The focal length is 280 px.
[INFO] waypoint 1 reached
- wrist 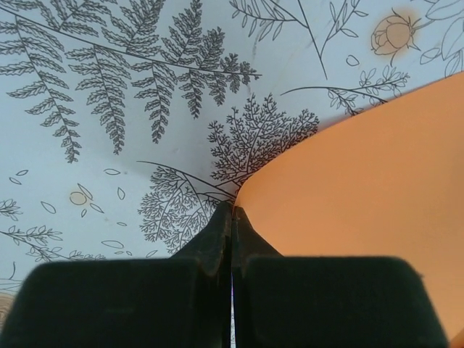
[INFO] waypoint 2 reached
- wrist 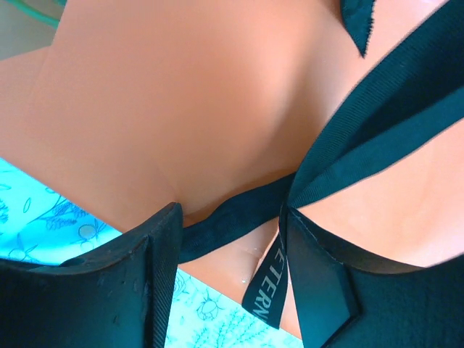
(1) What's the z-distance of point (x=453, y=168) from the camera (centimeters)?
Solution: 16.7
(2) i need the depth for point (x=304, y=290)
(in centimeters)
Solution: 10.4
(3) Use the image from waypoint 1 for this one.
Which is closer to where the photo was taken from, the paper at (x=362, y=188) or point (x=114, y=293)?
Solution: point (x=114, y=293)
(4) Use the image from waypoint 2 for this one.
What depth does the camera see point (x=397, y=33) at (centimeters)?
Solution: 13.7
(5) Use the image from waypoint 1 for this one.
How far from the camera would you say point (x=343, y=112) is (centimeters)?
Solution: 14.0
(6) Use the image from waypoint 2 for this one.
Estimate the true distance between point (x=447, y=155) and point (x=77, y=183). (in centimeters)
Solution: 20.3
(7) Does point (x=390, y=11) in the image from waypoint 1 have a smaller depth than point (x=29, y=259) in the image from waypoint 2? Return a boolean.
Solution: True
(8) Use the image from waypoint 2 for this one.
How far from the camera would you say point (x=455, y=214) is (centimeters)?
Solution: 17.9
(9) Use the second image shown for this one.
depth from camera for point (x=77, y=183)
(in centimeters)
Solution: 13.6
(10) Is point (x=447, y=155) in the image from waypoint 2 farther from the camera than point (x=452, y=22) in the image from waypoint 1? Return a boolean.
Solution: True
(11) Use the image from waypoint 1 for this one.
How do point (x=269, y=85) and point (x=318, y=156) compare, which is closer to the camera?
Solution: point (x=269, y=85)
